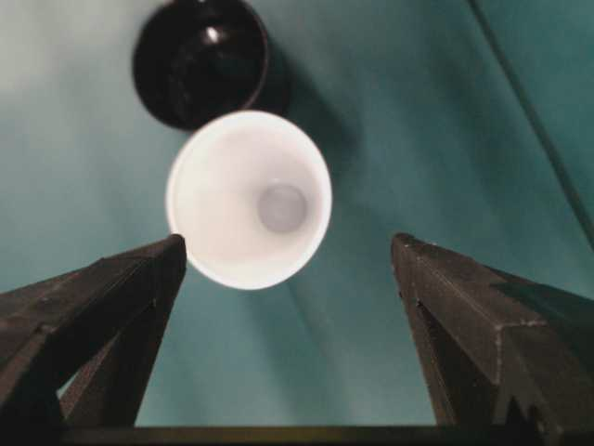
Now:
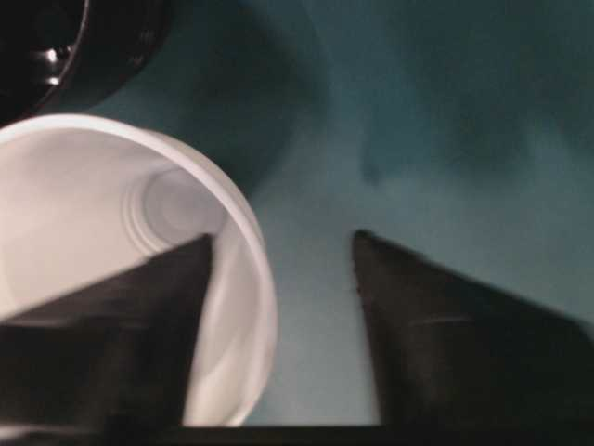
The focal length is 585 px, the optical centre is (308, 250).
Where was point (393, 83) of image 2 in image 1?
[398, 138]
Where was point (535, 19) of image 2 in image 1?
[474, 105]
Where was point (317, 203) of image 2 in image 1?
[354, 205]
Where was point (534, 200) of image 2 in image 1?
[481, 204]
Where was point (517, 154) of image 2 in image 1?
[470, 177]
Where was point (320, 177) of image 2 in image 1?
[356, 189]
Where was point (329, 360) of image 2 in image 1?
[357, 307]
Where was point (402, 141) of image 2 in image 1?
[403, 170]
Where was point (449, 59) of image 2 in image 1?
[429, 126]
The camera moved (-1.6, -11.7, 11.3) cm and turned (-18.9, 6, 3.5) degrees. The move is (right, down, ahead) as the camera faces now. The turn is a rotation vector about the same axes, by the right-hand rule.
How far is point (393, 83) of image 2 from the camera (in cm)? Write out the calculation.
In image 1: (398, 138)
Lens distortion: small
Corrected for the turn = (398, 138) rotated by (18.9, -6, -3.5) degrees = (329, -86)
Parallax in y = -86 - 83 = -169 px
Pixels from centre = -86 - 250 = -336 px
Depth = (focal length × move down - pixels from centre × move ahead) / parallax = (585 × (-11.7) - (-336) × 11.3) / (-169) = (-6844.5 - (-3796.8)) / (-169) = -3047.7 / (-169) = 18.0 cm
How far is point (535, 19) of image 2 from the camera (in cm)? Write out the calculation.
In image 1: (474, 105)
Lens distortion: small
Corrected for the turn = (474, 105) rotated by (18.9, -6, -3.5) degrees = (413, -130)
Parallax in y = -130 - 19 = -149 px
Pixels from centre = -130 - 250 = -380 px
Depth = (focal length × move down - pixels from centre × move ahead) / parallax = (585 × (-11.7) - (-380) × 11.3) / (-149) = (-6844.5 - (-4294)) / (-149) = -2550.5 / (-149) = 17.1 cm
